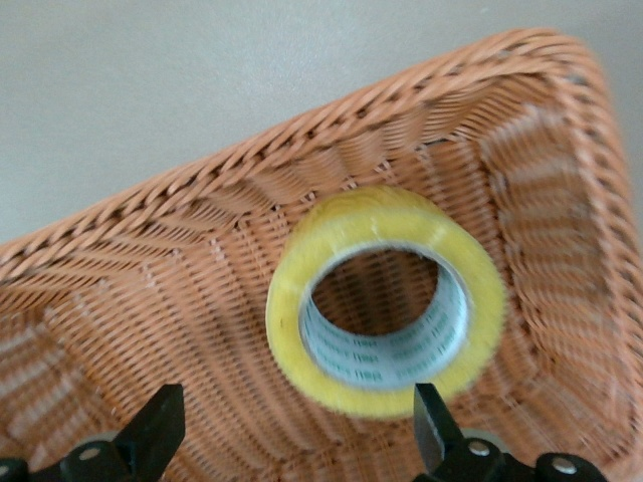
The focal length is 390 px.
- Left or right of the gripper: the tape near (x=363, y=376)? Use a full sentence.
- To reach the tape near (x=363, y=376), the hand has to go right.
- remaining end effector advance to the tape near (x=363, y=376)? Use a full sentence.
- Counting only the direction the gripper points, the tape near (x=363, y=376) is ahead of the jaw tips by 3.8 cm.
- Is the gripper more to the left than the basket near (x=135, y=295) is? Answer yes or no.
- No
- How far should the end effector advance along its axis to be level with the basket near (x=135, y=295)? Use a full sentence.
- The basket near (x=135, y=295) lies ahead of the gripper tips, along the gripper axis, by 7.0 cm.
